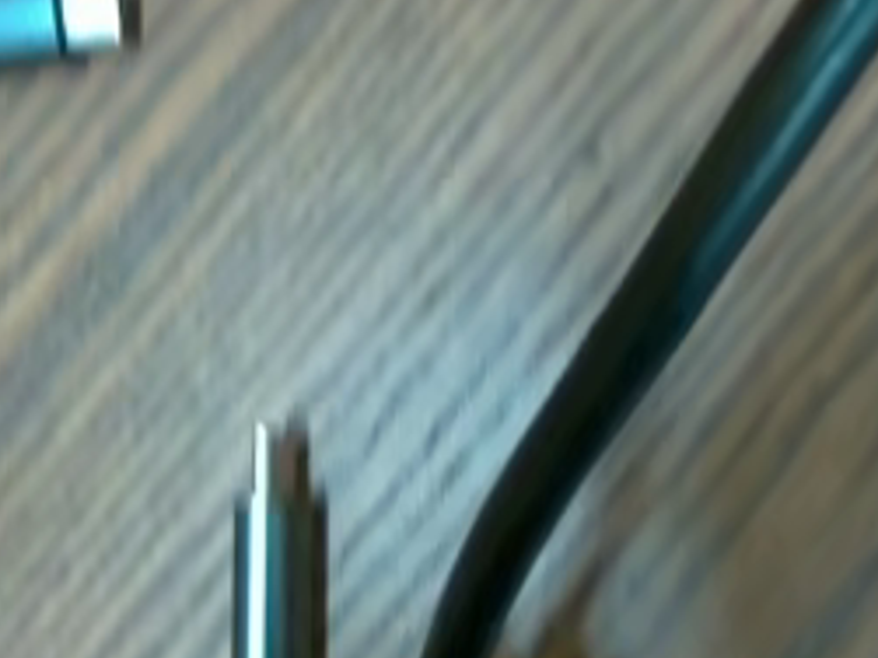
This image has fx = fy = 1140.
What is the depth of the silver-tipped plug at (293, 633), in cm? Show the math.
Actual size ≈ 1.0 cm
Edges: (232, 633), (327, 633)
Size in the image = 327 - 232 = 95 px
Depth = focal length · actual size / size in the image = 1140 · 1.0 / 95 = 12.0 cm
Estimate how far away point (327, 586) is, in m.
0.126
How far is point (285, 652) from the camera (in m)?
0.124
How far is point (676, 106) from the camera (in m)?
0.124
